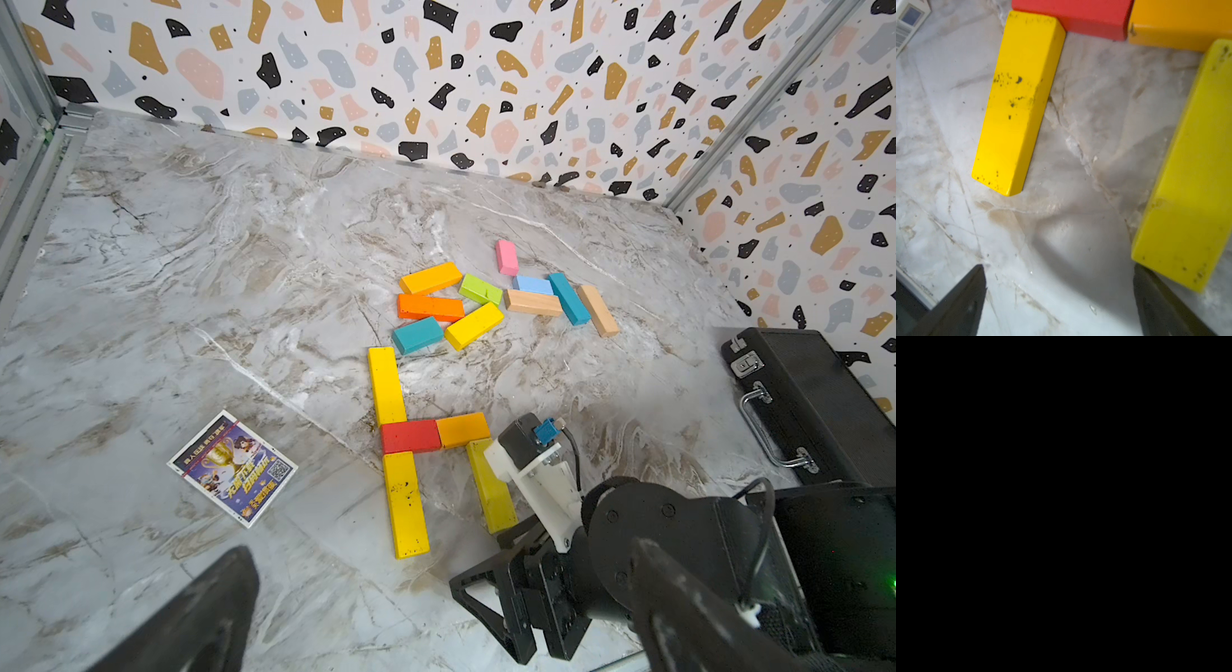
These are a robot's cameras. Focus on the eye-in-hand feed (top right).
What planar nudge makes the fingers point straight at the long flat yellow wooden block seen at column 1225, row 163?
62 millimetres to the right; 57 millimetres up
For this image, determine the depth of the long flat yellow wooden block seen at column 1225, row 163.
About 71 millimetres
